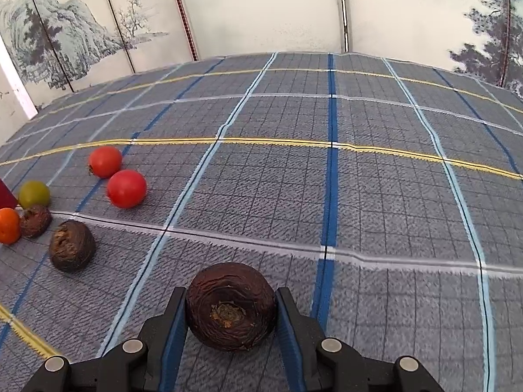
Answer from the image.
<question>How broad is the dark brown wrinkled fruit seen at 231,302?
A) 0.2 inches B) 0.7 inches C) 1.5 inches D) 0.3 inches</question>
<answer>C)</answer>
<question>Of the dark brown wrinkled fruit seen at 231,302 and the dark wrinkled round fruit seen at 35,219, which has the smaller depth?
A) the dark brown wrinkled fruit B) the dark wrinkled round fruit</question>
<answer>A)</answer>
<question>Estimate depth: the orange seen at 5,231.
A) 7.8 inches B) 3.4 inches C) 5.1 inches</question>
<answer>A)</answer>
